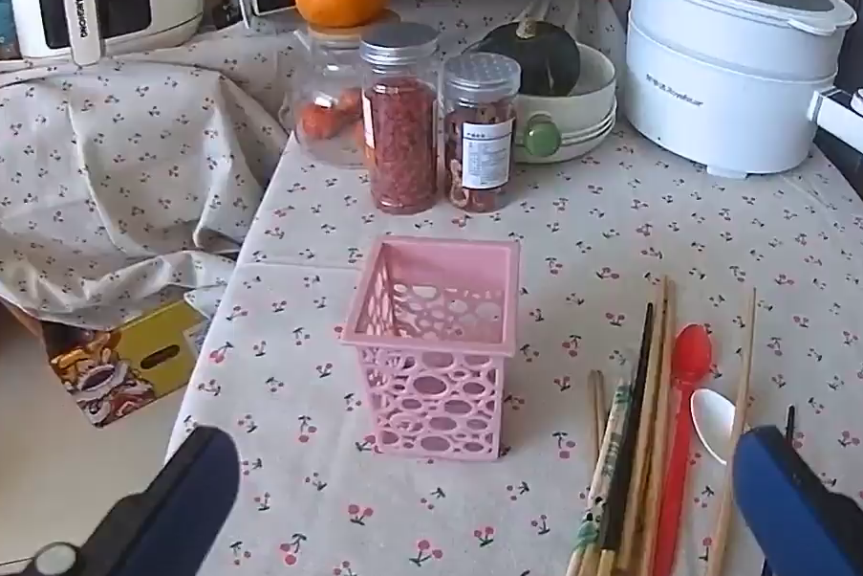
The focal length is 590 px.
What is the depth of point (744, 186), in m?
0.533
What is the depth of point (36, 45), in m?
0.475
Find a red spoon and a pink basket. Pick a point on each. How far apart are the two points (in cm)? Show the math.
Red spoon: at (691, 349), depth ~ 37.1 cm
Pink basket: at (431, 315), depth ~ 33.7 cm
Gap in the image plane ~ 17.0 cm
Depth gap = 37.1 - 33.7 = 3.4 cm
Straight-line distance = sqrt(gap in the image plane**2 + depth gap**2) = sqrt(17.0**2 + 3.4**2) = 17.3 cm
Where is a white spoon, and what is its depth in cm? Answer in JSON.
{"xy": [712, 414], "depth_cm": 33.8}
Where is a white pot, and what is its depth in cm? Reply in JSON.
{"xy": [787, 25], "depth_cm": 41.5}
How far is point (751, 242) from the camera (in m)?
0.471
